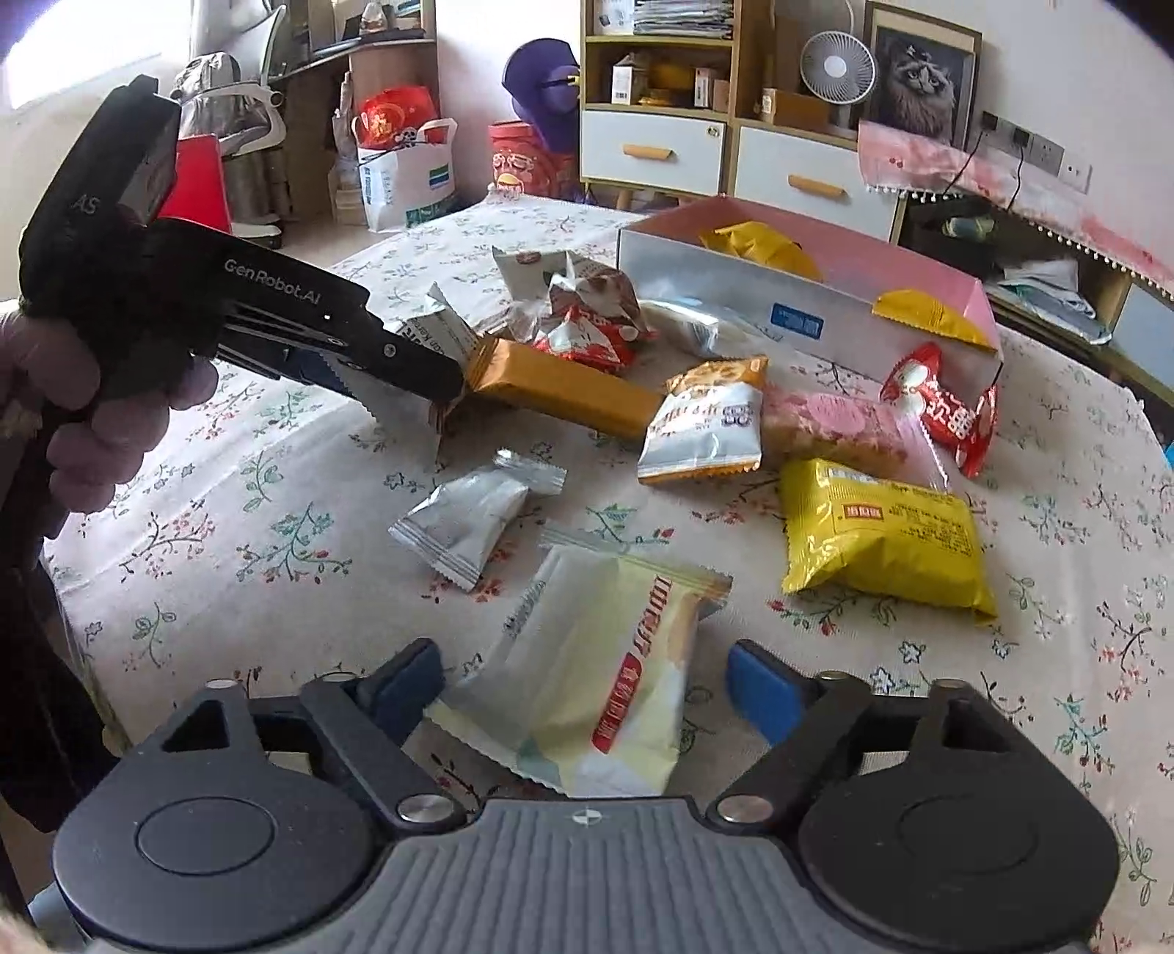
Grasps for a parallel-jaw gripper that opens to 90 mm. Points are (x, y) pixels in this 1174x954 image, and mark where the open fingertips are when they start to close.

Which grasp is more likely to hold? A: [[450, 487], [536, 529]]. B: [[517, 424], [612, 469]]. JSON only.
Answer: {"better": "A", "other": "misses"}

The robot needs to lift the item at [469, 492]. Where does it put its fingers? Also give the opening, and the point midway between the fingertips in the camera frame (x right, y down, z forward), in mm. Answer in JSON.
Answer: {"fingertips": [[424, 493], [540, 539]], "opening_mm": 53, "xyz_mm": [-41, -1, 200]}

